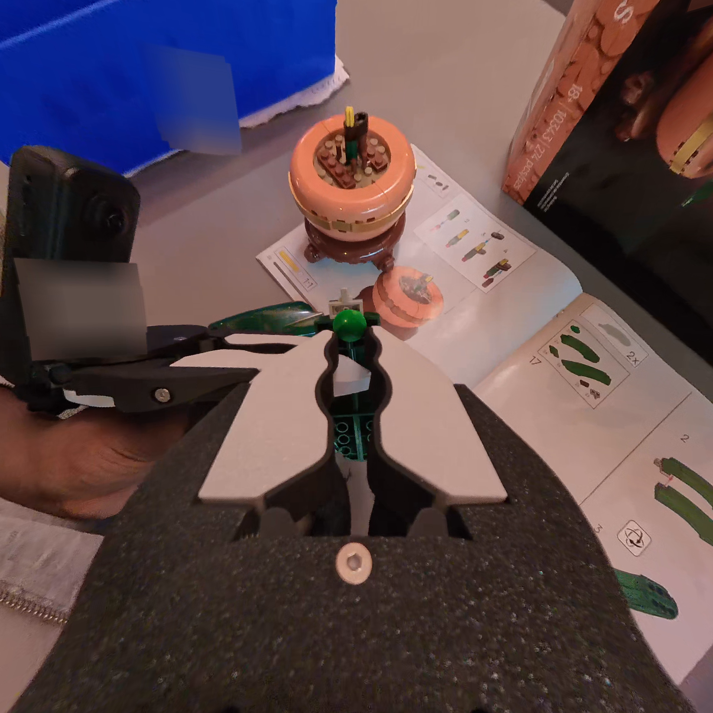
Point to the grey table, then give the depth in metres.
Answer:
(424, 58), 0.300 metres

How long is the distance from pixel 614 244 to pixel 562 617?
25.9 centimetres

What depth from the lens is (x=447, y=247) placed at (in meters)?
0.247

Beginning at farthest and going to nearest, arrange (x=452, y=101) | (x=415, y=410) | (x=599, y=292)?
1. (x=452, y=101)
2. (x=599, y=292)
3. (x=415, y=410)

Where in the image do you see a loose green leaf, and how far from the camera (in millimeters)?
(648, 594), 184 millimeters

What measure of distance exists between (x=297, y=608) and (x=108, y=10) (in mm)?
317

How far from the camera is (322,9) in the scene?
241 millimetres

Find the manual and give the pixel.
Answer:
(501, 366)

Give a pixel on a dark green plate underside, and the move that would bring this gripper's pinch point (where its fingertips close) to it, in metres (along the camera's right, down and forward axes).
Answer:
(349, 432), offset (-0.002, 0.051, 0.016)

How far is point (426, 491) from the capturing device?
6.4 centimetres

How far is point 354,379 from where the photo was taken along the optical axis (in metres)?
0.140

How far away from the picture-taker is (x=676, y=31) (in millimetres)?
135

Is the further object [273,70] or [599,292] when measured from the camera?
[273,70]

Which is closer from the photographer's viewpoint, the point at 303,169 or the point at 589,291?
the point at 303,169

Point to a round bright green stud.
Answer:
(349, 325)

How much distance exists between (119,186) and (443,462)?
18.1 cm

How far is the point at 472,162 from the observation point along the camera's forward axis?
26.7 cm

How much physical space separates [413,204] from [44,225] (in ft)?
0.776

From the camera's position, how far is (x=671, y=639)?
0.177 meters

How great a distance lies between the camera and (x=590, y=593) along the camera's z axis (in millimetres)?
49

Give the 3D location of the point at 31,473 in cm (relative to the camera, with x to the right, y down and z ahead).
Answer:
(-14.8, 5.3, 13.7)

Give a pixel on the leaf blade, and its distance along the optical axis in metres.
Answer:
[266, 318], 0.226 metres

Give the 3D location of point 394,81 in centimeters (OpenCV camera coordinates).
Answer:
(3.7, -27.1, 29.4)
